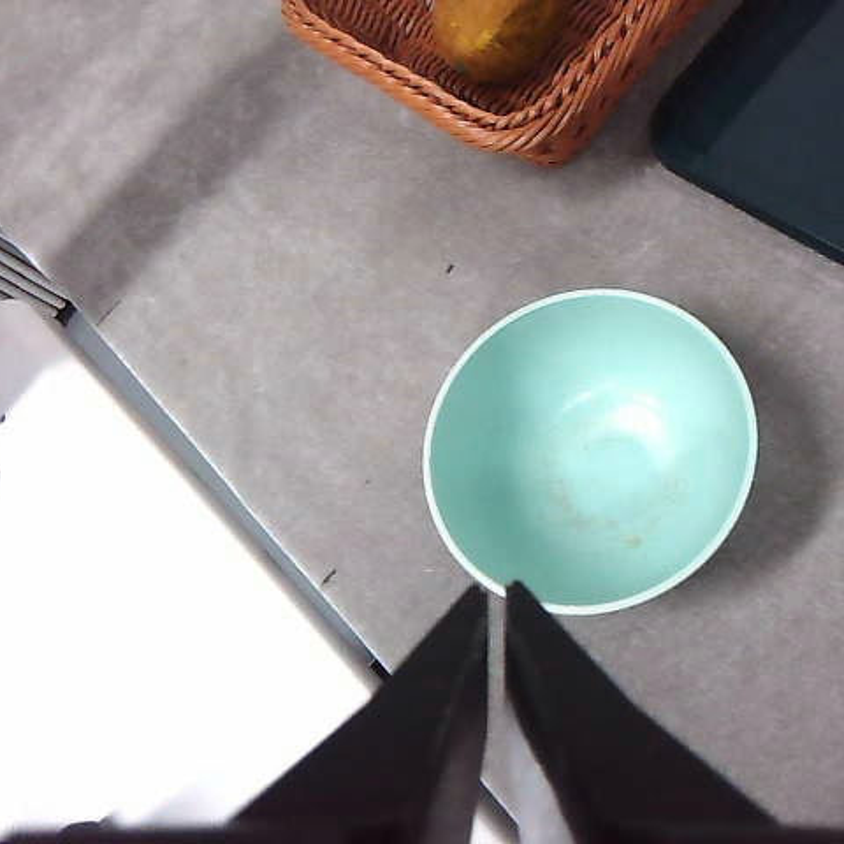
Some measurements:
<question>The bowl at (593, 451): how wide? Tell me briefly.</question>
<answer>About 11.8 centimetres.</answer>
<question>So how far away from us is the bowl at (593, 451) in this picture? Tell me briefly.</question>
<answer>The camera is 33.4 centimetres from the bowl at (593, 451).</answer>
